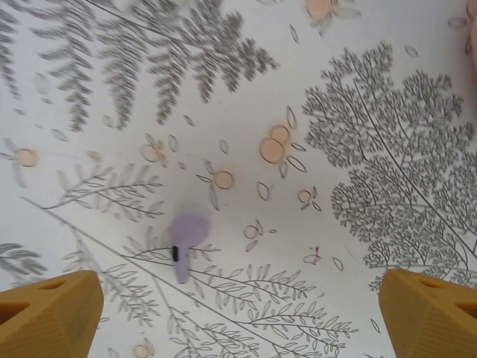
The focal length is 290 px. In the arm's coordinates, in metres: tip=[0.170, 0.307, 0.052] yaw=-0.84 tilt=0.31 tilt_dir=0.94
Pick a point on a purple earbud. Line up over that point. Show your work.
Purple earbud: pixel (189, 230)
Spot straight below the gripper: (246, 240)
Error right in the picture ≈ -0.025 m
Error up in the picture ≈ 0.005 m
Picture right, in the arm's axes = (cos(yaw), sin(yaw)) = (cos(-0.84), sin(-0.84)) = (0.667, -0.745)
Picture up, in the arm's axes = (-sin(yaw), cos(yaw)) = (0.745, 0.667)
Move = error right × picture right + error up × picture up = -0.025 × (0.667, -0.745) + 0.005 × (0.745, 0.667) = (-0.013, 0.022) m
New position = tip + move = (0.170, 0.307) + (-0.013, 0.022) = (0.157, 0.329) m
Length of the move = √((-0.013)² + 0.022²) = 0.026 m
Lined up already (within 0.02 m)? 0.026 ≥ 0.02, so no
